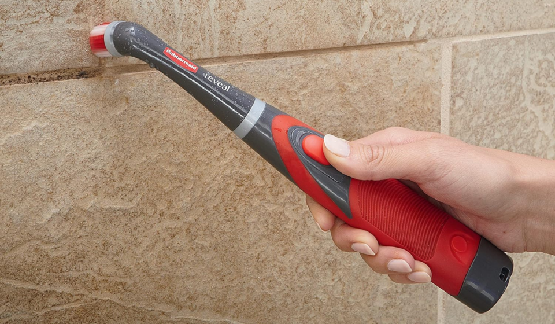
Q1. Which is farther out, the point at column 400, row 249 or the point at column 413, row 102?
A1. Depth comparison of the point at column 400, row 249 and the point at column 413, row 102: the farther is the point at column 413, row 102.

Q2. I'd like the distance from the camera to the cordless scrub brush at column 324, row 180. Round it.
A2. The range from the camera to the cordless scrub brush at column 324, row 180 is 39 cm.

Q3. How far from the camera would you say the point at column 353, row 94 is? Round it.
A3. The point at column 353, row 94 sits 46 cm from the camera.

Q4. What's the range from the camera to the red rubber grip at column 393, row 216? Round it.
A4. The distance between the lens and the red rubber grip at column 393, row 216 is 39 cm.

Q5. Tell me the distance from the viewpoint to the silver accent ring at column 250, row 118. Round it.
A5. The distance between the lens and the silver accent ring at column 250, row 118 is 38 cm.

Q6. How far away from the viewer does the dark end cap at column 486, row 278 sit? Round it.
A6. The photo places the dark end cap at column 486, row 278 at a depth of 39 cm.

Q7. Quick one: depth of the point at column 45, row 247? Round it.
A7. The point at column 45, row 247 is at a depth of 40 cm.

